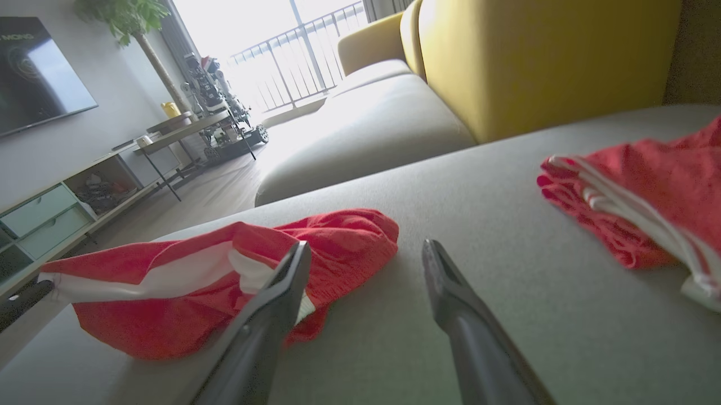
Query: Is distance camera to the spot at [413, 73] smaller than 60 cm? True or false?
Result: False.
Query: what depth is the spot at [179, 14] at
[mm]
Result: I'd estimate 2884 mm.
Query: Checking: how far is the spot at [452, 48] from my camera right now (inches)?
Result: About 24.8 in from the camera.
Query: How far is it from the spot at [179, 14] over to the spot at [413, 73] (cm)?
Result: Just about 293.9 cm.
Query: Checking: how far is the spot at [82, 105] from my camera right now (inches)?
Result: The spot at [82, 105] sits about 79.1 in away.
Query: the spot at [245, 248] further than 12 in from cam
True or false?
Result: False.
